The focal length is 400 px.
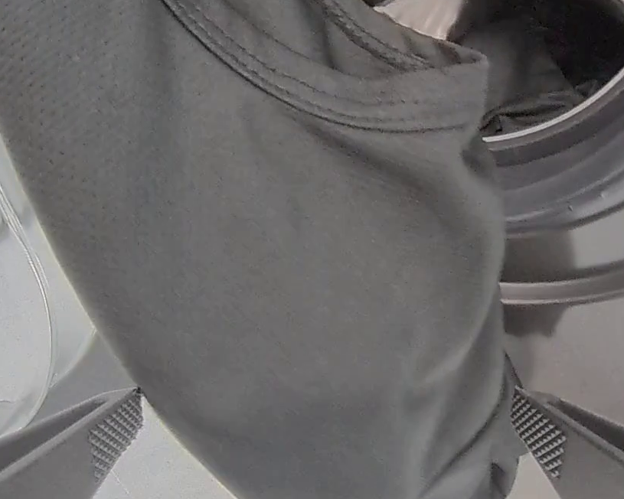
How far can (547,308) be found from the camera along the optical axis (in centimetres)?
26.5

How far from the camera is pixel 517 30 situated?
31.7cm

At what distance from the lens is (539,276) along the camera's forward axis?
0.815 ft

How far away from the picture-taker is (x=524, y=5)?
0.338 meters

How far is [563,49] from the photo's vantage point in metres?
0.303

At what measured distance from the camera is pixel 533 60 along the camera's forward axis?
29.9cm

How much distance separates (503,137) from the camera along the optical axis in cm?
26.3

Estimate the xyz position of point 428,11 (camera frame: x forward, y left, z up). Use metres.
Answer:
(0.418, -0.143, 0.287)

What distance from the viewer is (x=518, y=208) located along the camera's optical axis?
8.34 inches

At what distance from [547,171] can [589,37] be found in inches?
10.04

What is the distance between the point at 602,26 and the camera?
0.314 meters

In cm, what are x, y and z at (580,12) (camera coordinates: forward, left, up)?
(31.5, -28.0, 23.6)

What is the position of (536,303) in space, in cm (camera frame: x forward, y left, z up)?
(25.9, -15.7, -4.1)
